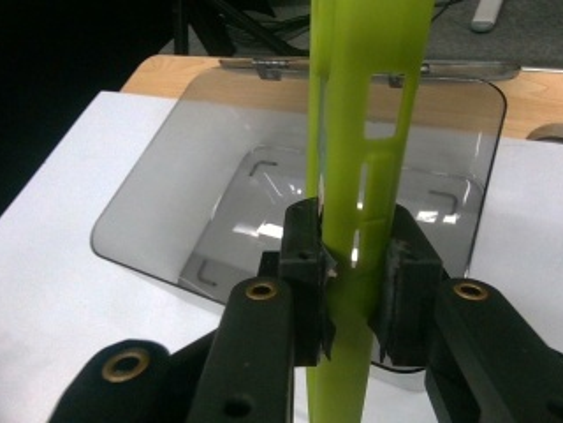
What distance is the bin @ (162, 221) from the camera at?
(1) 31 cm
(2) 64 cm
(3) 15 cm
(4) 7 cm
1
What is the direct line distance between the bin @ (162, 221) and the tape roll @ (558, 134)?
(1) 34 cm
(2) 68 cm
1
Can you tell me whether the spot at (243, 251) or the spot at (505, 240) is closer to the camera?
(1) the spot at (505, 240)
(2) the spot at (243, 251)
1
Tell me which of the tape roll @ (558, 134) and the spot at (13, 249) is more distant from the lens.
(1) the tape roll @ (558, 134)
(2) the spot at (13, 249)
2
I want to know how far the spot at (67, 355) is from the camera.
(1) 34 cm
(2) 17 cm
1
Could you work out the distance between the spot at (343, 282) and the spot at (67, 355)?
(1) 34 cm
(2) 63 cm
1
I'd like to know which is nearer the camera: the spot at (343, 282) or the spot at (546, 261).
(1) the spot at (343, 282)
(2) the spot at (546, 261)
1
